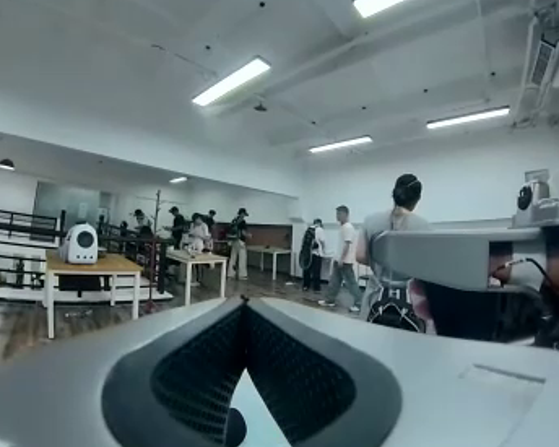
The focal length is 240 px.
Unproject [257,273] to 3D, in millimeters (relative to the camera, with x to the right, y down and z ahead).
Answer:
(-529, 1261, 6103)

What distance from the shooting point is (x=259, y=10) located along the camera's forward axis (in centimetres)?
194.3

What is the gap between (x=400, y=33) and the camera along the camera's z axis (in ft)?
6.986

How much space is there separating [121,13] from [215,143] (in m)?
2.633

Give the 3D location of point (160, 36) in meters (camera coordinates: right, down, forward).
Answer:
(-1.400, -2.216, 2.172)

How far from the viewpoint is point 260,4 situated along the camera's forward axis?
186.0cm

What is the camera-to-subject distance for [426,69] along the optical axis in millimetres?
2624

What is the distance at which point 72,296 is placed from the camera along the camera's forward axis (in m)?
2.574

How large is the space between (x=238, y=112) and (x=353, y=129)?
2.163 metres

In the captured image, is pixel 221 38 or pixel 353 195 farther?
pixel 353 195

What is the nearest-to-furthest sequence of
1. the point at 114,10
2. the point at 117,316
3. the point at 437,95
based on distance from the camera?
1. the point at 114,10
2. the point at 117,316
3. the point at 437,95

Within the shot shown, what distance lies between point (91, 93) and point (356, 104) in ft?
13.348

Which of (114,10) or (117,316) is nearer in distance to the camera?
(114,10)

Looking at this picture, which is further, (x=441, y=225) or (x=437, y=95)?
(x=441, y=225)

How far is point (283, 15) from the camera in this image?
2020 mm

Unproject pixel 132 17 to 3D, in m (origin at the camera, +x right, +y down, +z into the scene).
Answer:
(-1.593, -2.250, 1.802)

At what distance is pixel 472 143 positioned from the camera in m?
3.909

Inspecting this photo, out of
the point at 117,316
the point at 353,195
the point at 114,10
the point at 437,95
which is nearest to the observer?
the point at 114,10

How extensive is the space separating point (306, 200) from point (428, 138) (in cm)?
296.8

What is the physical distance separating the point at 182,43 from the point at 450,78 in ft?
12.043

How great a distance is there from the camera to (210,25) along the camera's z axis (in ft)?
6.900

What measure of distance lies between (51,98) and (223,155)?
9.663ft

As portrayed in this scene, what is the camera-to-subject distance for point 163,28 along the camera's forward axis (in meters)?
2.054
